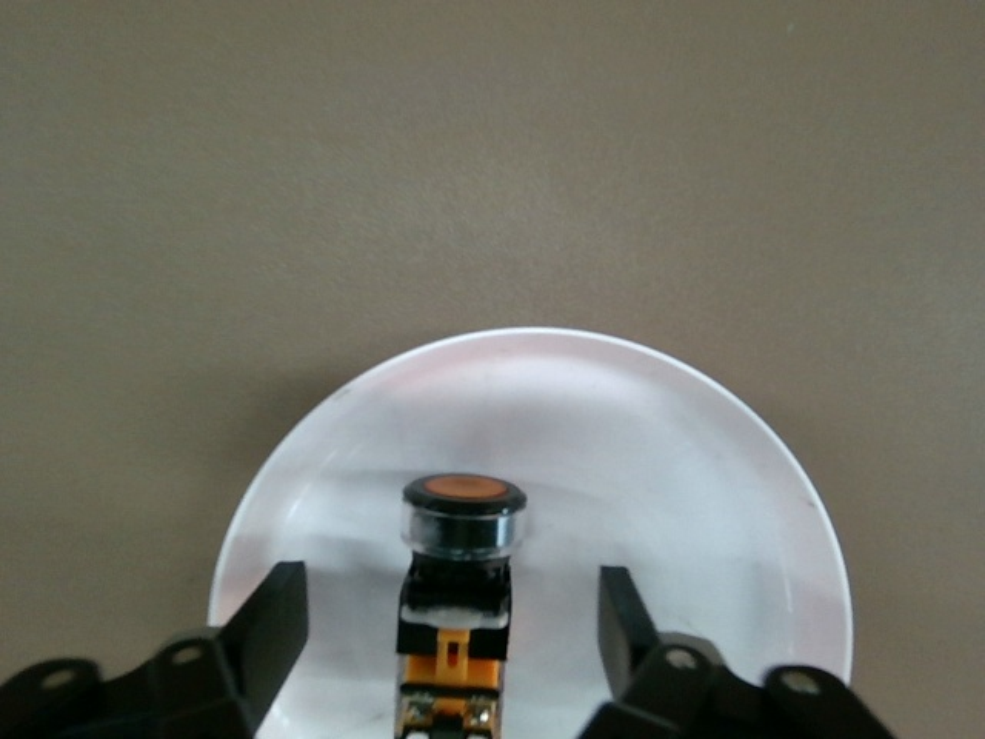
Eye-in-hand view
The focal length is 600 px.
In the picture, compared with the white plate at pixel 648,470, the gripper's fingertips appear lower.
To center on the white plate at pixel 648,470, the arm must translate right.
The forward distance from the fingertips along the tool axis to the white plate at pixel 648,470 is 2 centimetres.
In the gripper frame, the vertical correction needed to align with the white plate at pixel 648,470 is 3 centimetres up.
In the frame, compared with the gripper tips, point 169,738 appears lower.
